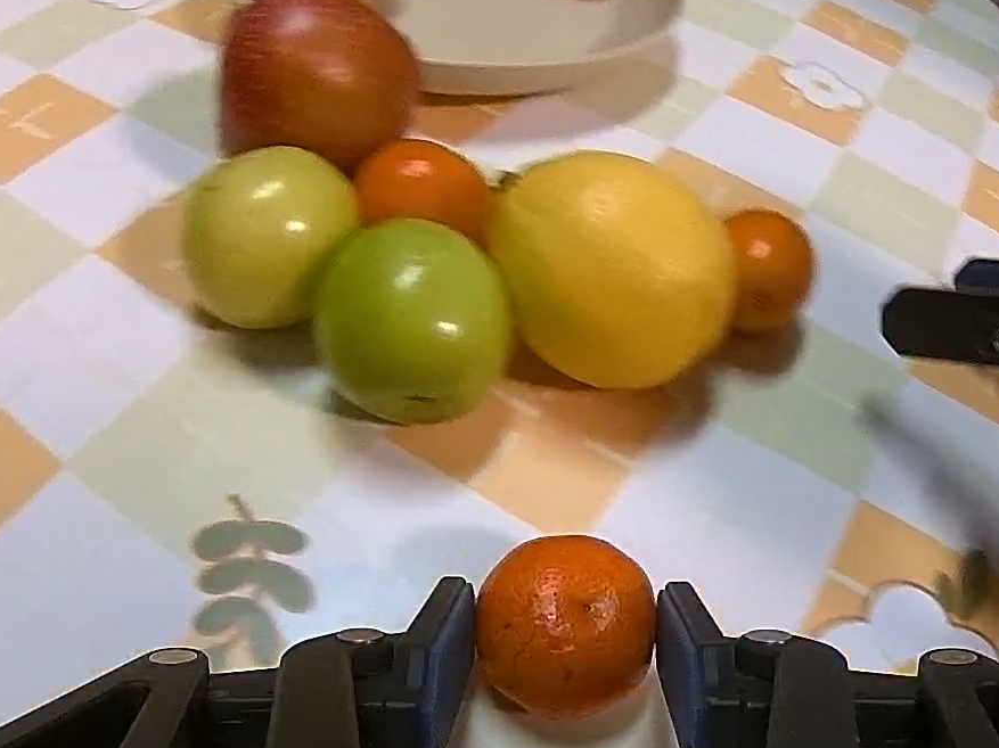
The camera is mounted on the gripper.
Query: Suppose a bug flipped the camera feed horizontally. Would the red apple then show up to the right or left of the small mandarin seen at (x=567, y=623)?
Result: Right
Query: In a depth map where nearer surfaces are rendered brighter, which of the red apple or the small mandarin seen at (x=567, y=623) would appear darker?
Result: The red apple
Query: Which of the small mandarin seen at (x=567, y=623) or the red apple could the wrist camera touch with a longer straight move?
Result: The red apple
Query: Is the claim 'the red apple is not on the right side of the photo' correct?
Result: Yes
